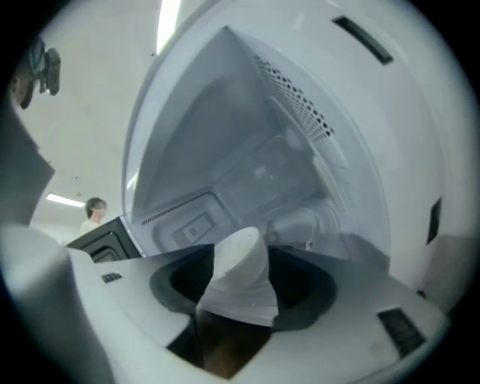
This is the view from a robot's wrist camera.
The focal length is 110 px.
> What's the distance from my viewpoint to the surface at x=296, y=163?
0.254 m
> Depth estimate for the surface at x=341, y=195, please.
0.075 m
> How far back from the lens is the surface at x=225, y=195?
0.371 m
